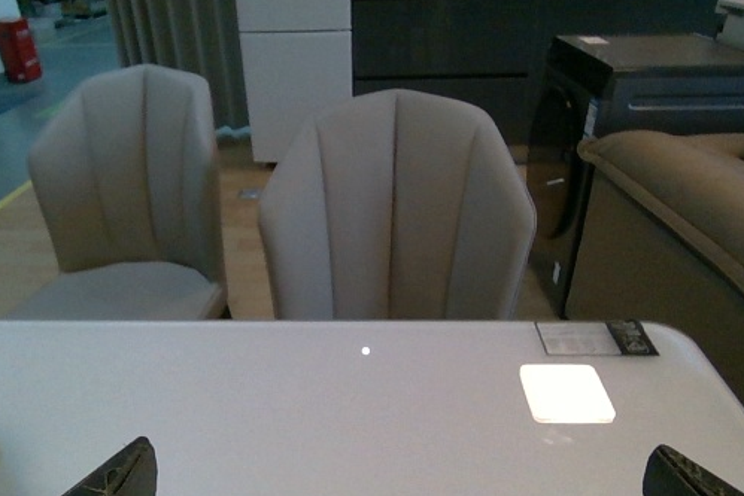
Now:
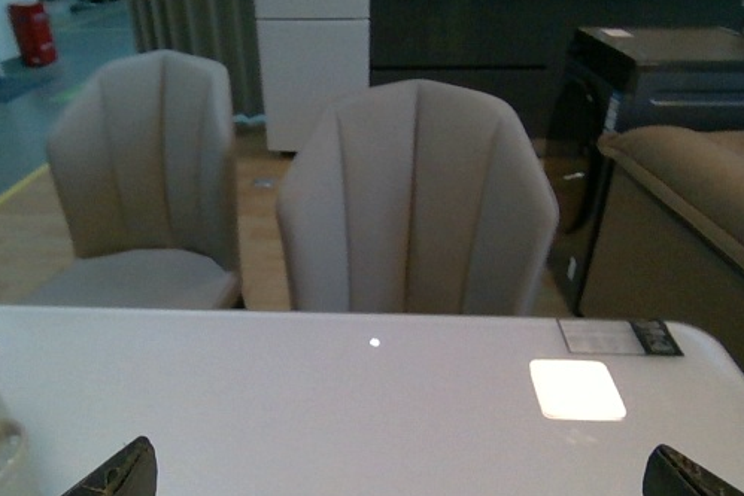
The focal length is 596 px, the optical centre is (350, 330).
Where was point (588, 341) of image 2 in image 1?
[565, 343]
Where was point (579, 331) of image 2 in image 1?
[556, 333]
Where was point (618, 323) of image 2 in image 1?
[594, 325]
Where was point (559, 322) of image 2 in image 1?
[537, 325]
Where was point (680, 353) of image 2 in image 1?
[655, 353]
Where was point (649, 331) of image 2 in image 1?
[625, 332]
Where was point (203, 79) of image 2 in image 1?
[184, 93]
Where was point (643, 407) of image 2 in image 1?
[624, 408]
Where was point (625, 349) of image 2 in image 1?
[602, 350]
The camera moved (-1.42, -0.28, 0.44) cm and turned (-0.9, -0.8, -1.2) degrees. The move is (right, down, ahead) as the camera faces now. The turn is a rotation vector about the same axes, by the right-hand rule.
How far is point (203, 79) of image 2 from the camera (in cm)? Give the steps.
Same point in image 1: (184, 93)
Lens distortion: small
Without the rotation = (184, 93) rotated by (0.9, 0.8, 1.2) degrees = (197, 80)
Disparity in x = 197 − 203 = -6 px, too small to triangulate
Depth ≈ 119.1 cm
